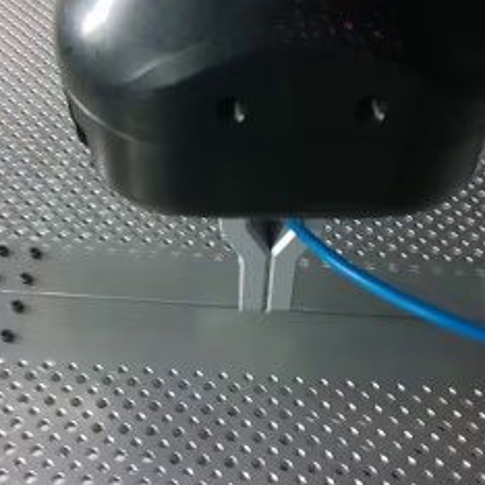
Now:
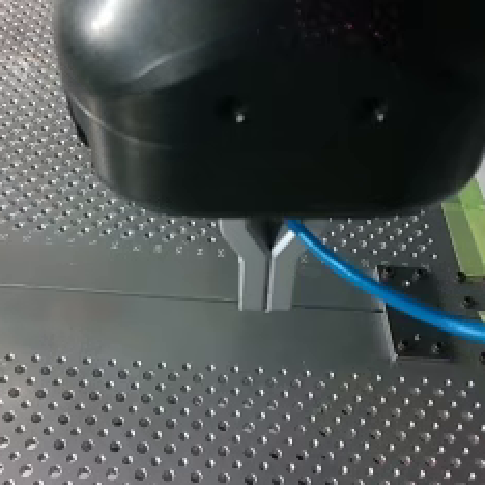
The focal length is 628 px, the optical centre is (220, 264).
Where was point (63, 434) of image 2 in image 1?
[177, 448]
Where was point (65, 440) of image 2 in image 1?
[179, 454]
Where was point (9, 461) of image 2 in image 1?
[126, 474]
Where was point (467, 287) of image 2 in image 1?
out of view
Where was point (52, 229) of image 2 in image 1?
[156, 242]
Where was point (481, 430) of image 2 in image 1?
out of view
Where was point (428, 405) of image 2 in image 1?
out of view
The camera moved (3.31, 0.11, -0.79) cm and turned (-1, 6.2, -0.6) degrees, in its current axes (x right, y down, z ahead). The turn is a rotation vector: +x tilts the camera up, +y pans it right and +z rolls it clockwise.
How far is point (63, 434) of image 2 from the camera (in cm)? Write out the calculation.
Same point in image 1: (177, 448)
Lens distortion: small
Corrected for the turn = (177, 448) rotated by (1, -6.2, 0.6) degrees = (106, 438)
Disparity in x = 106 - 63 = 43 px
Pixels from centre = 106 - 220 = -114 px
Depth = (focal length * move right - pixels from centre * move ahead) / disparity = (628 * 3.31 - (-114) * (-0.79)) / 43 = (2078.68 - 90.06) / 43 = 1988.62 / 43 = 46.2 cm
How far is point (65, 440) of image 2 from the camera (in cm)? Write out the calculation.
Same point in image 1: (179, 454)
Lens distortion: small
Corrected for the turn = (179, 454) rotated by (1, -6.2, 0.6) degrees = (108, 444)
Disparity in x = 108 - 65 = 43 px
Pixels from centre = 108 - 220 = -112 px
Depth = (focal length * move right - pixels from centre * move ahead) / disparity = (628 * 3.31 - (-112) * (-0.79)) / 43 = (2078.68 - 88.48) / 43 = 1990.2 / 43 = 46.3 cm
